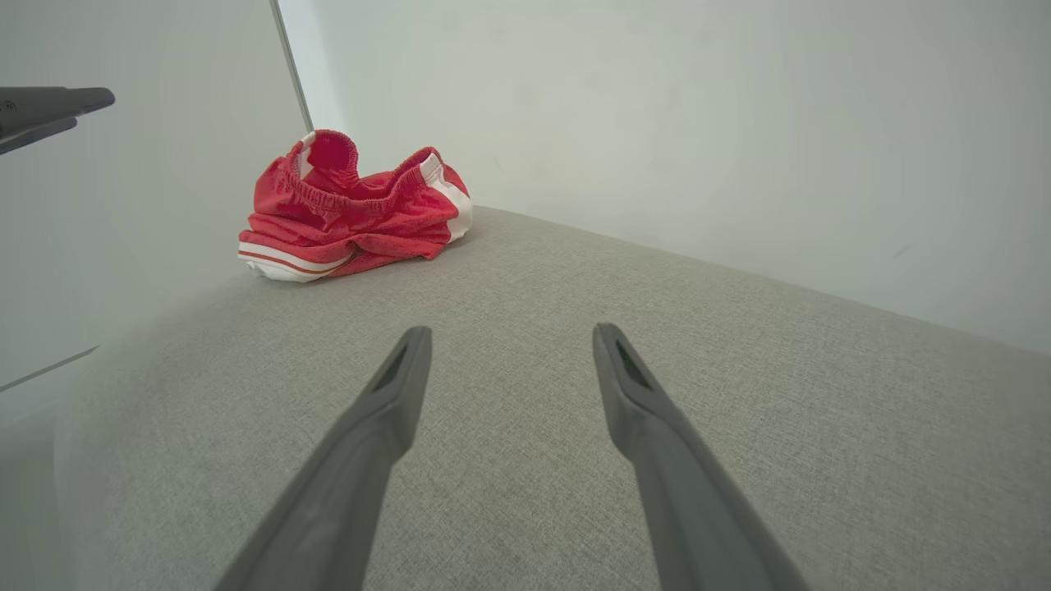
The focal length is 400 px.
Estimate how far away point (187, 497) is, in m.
0.22
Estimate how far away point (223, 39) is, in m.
0.77
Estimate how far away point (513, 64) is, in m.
0.62
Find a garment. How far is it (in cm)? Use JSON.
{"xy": [354, 206], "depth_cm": 35.2}
